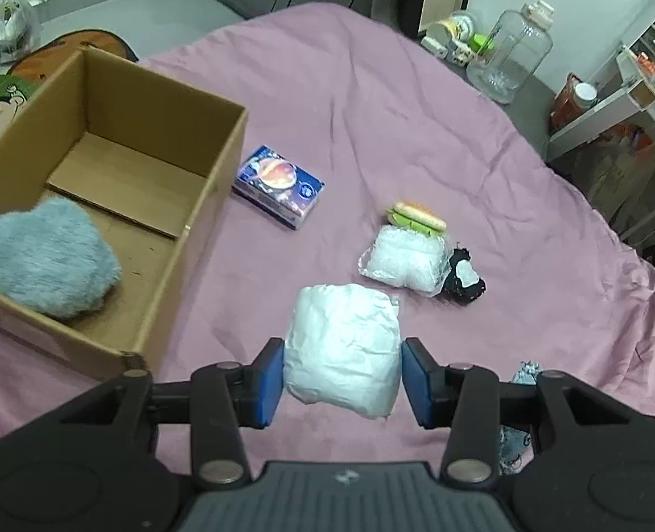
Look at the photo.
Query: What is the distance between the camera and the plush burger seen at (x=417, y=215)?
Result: Looks like 0.400 meters.
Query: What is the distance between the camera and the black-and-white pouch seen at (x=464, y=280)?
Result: Looks like 0.391 meters.
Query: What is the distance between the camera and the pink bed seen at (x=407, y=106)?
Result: Looks like 0.532 meters.
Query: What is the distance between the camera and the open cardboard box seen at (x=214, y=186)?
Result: Looks like 0.264 meters.
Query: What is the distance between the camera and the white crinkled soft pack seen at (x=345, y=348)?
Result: Looks like 0.135 meters.
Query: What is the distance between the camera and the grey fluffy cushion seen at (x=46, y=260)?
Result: Looks like 0.207 meters.
